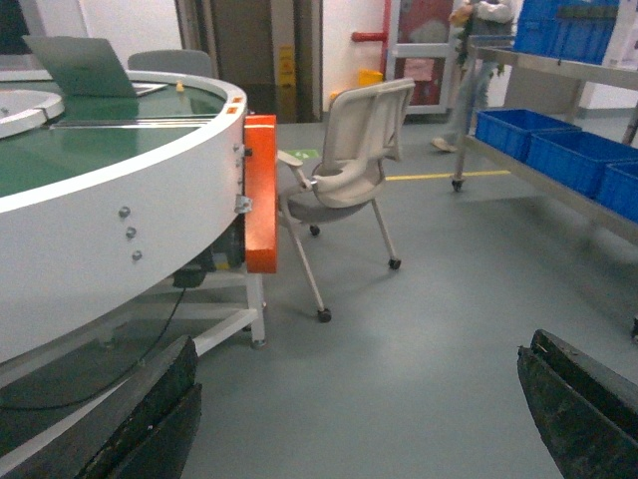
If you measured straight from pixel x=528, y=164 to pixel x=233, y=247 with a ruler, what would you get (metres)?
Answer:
1.64 m
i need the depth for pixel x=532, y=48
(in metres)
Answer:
2.09 m
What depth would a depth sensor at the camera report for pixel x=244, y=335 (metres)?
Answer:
1.54 m
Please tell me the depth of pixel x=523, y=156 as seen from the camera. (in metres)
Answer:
2.08 m
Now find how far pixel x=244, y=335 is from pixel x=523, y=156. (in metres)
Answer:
1.65 m
